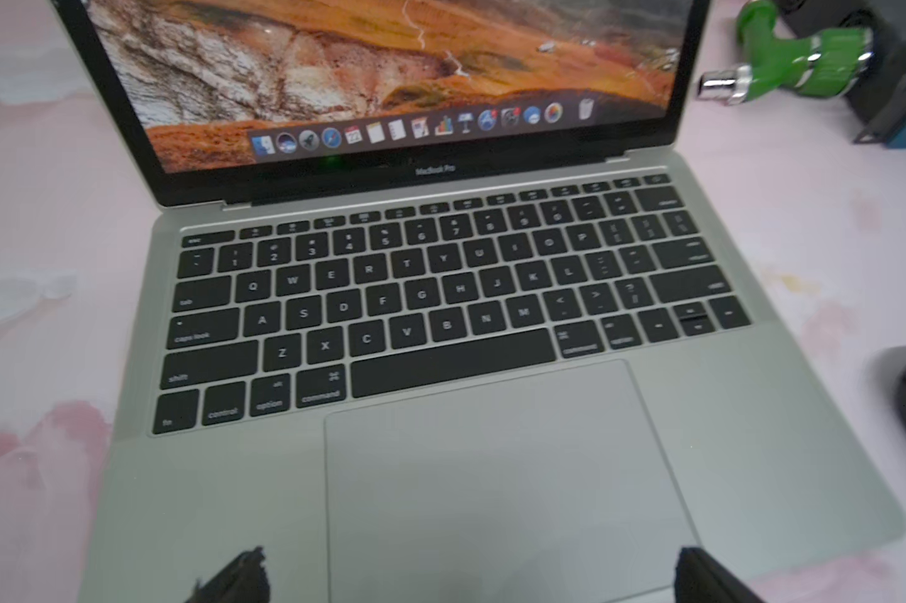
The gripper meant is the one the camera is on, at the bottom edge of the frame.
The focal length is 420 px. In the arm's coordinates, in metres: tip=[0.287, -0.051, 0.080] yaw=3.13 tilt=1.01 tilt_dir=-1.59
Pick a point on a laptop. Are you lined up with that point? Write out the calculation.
Laptop: at (473, 386)
Spot straight below the gripper: (470, 586)
Error right in the picture ≈ 0.001 m
Error up in the picture ≈ 0.072 m
Picture right, in the arm's axes = (cos(yaw), sin(yaw)) = (cos(3.13), sin(3.13)) = (-1.000, 0.012)
Picture up, in the arm's axes = (-sin(yaw), cos(yaw)) = (-0.012, -1.000)
Move = error right × picture right + error up × picture up = 0.001 × (-1.000, 0.012) + 0.072 × (-0.012, -1.000) = (-0.002, -0.072) m
New position = tip + move = (0.287, -0.051) + (-0.002, -0.072) = (0.285, -0.123) m
Distance to move = √((-0.002)² + (-0.072)²) = 0.072 m
Lined up (within 0.02 m)? 0.072 ≥ 0.02, so no
